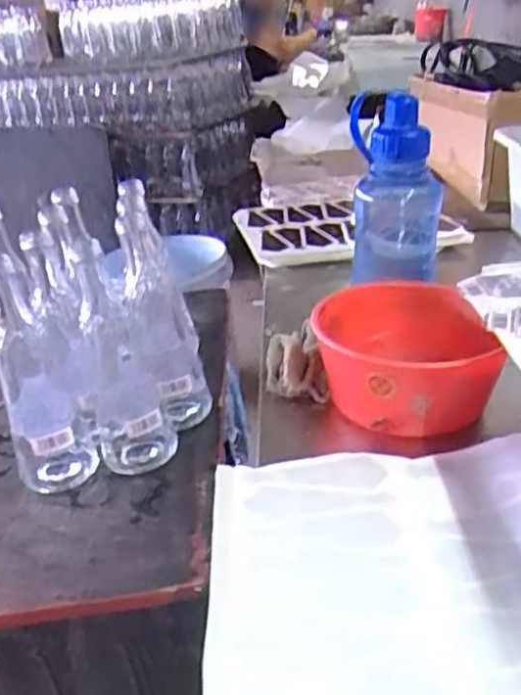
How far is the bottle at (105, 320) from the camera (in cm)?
61.3
